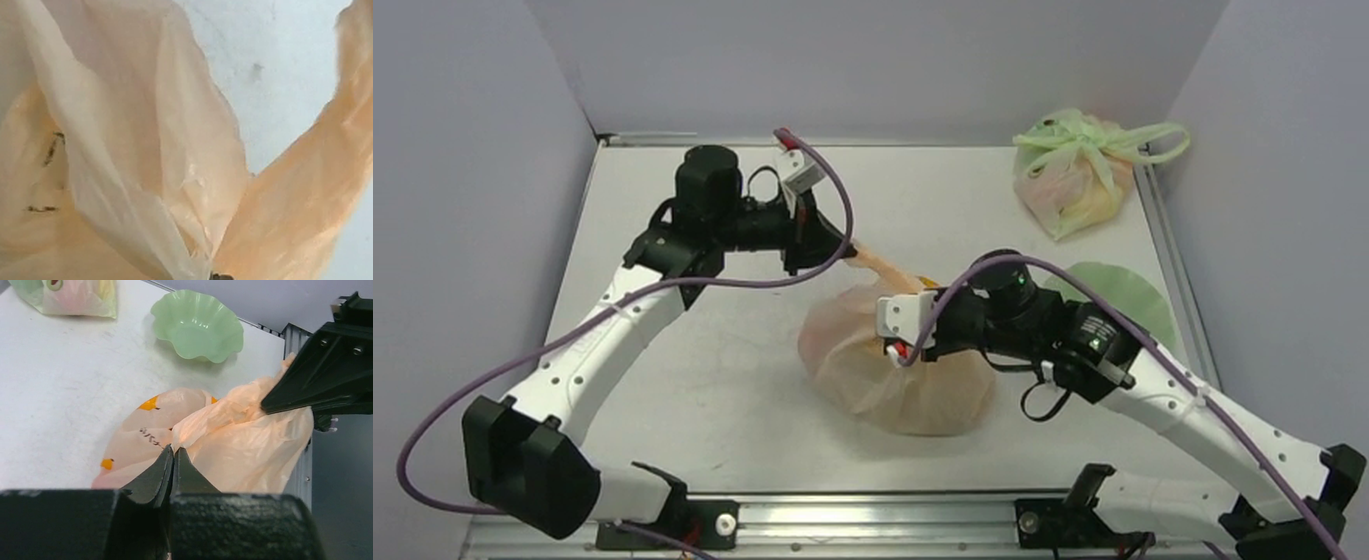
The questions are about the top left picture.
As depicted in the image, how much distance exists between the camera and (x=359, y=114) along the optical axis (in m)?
0.170

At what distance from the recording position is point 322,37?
583 mm

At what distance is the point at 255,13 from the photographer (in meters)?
0.529

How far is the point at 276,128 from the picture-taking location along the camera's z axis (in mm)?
532

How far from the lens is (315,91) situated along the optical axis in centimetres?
57.0

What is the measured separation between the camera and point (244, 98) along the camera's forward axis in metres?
0.514

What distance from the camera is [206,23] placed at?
49.3 cm
